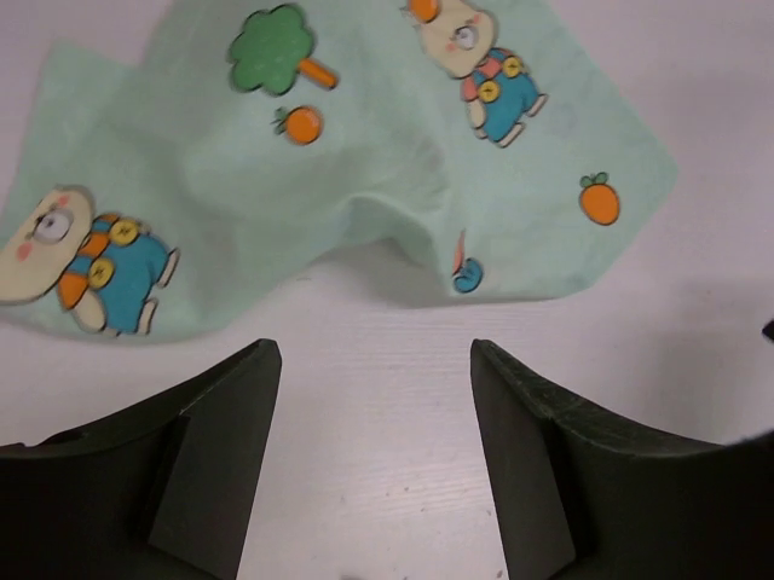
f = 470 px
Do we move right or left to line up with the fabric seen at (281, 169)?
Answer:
Left
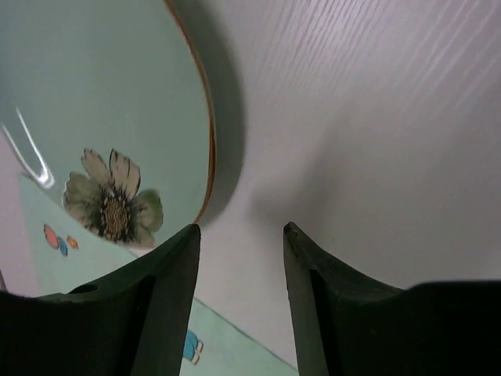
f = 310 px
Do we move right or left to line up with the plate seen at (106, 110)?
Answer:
Left
